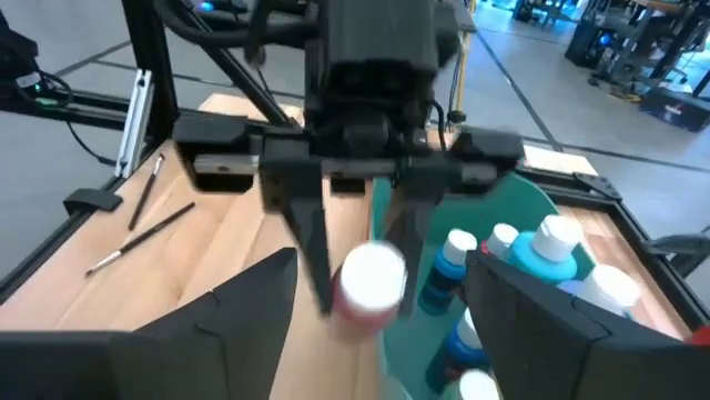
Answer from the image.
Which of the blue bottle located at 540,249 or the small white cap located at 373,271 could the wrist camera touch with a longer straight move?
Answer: the blue bottle
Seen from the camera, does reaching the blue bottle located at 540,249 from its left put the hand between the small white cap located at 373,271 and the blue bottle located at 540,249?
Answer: yes
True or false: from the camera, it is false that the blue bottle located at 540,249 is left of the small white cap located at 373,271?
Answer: true
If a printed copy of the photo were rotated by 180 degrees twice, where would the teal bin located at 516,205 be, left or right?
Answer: right
